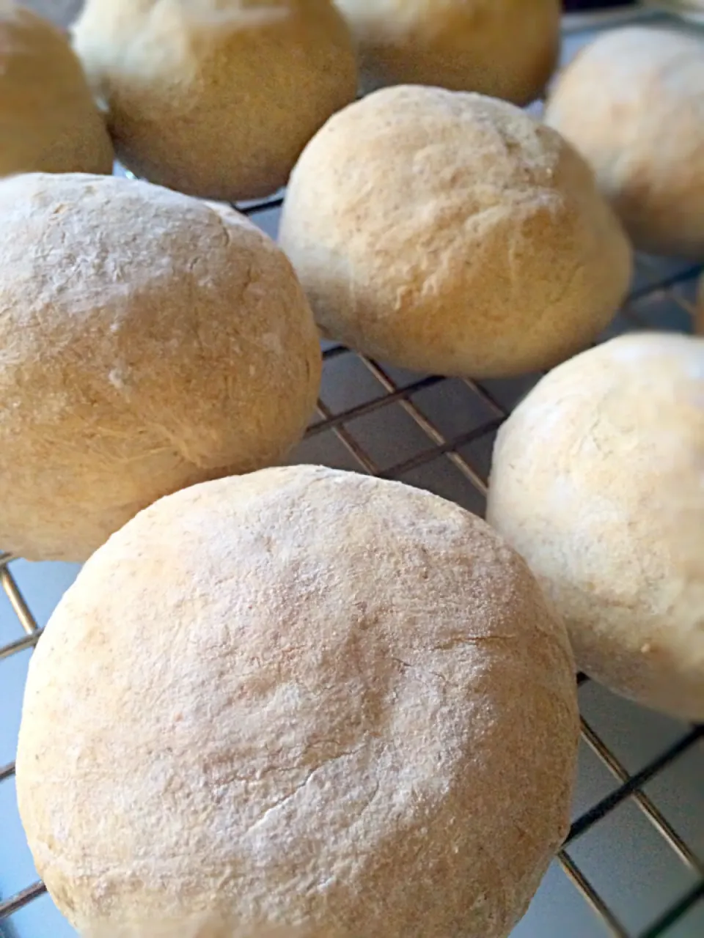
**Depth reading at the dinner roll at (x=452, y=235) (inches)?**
11.9 inches

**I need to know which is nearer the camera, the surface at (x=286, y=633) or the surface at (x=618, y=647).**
The surface at (x=286, y=633)

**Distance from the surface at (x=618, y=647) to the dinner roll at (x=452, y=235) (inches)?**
4.0 inches

